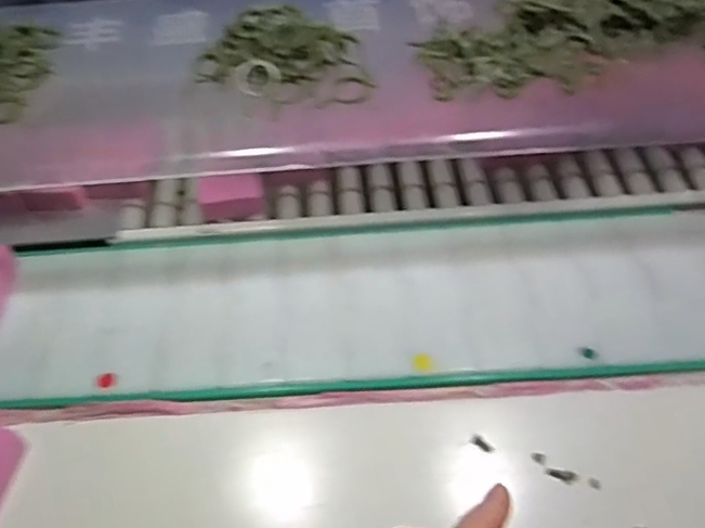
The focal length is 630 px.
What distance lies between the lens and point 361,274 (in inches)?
16.24

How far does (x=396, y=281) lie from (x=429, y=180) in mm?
107

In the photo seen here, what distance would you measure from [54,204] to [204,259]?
13.1cm

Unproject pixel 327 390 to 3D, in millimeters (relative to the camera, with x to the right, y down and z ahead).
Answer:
(-16, 76, 371)

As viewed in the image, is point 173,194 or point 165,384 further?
point 173,194

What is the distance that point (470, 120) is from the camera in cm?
40.1

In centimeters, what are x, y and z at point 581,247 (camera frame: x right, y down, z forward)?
(14.8, -0.9, 42.8)

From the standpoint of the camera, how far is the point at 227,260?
1.380 feet

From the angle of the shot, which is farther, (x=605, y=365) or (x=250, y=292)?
(x=250, y=292)

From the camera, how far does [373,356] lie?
1.243 feet

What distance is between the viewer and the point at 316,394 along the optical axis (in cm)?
37.1

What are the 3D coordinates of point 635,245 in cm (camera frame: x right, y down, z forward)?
(18.1, -1.0, 42.7)

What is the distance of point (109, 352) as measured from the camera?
37.5 cm

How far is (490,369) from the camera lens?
1.229ft

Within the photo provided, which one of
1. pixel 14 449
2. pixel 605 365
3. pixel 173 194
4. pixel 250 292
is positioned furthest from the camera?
pixel 173 194

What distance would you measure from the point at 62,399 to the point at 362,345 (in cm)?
18.1

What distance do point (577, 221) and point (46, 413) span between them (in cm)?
36.4

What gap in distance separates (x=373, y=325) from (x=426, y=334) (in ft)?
0.107

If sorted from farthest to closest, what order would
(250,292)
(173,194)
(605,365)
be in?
(173,194) > (250,292) > (605,365)

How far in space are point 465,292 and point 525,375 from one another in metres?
0.064

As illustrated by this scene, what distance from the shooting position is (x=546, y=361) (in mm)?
377

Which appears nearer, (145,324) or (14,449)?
(14,449)

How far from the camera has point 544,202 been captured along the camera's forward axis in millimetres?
461
